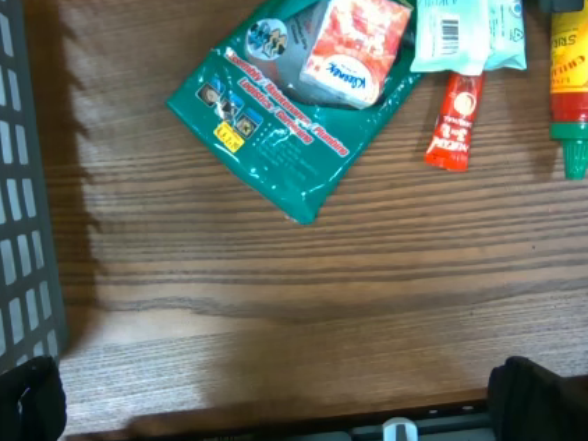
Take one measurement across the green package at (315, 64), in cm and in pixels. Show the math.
Physical size ~ 12.4 cm
Opposite edges: (252, 15), (387, 119)
Size in pixels = sqrt((387 - 252)**2 + (119 - 15)**2) = 170 px
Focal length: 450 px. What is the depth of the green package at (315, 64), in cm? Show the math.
Depth = focal length * physical size / size in pixels = 450 * 12.4 / 170 = 32.8 cm
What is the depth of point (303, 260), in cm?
36.6
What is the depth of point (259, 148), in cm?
33.1
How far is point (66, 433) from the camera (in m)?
0.380
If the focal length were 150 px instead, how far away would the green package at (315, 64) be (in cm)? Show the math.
Depth = focal length * physical size / size in pixels = 150 * 12.4 / 170 = 10.9 cm
